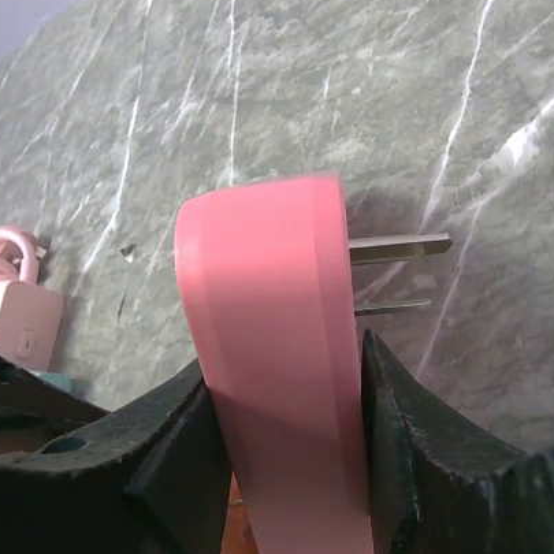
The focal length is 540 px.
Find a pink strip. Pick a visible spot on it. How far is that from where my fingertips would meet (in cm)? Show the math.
Where the fingertips would meet: pixel (298, 349), depth: about 14.9 cm
Pink strip: pixel (260, 251), depth: about 8.8 cm
Forward = object depth - fingertip depth = 8.8 - 14.9 = -6.1 cm
Right of the fingertips: about -0.4 cm
Down from the fingertips: about -2.4 cm
Distance = sqrt(forward^2 + right^2 + down^2) = sqrt((-6.1)^2 + (-0.4)^2 + (-2.4)^2) = 6.6 cm
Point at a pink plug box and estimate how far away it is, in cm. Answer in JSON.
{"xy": [17, 319], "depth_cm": 33.3}
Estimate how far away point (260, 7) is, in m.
0.31
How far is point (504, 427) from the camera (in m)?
0.16
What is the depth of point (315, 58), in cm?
26.5
